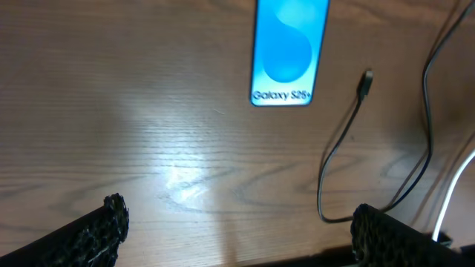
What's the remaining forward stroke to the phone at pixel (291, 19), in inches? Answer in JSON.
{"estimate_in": 7.6}
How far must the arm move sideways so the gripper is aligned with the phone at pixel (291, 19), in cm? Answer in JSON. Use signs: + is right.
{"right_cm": 5.2}
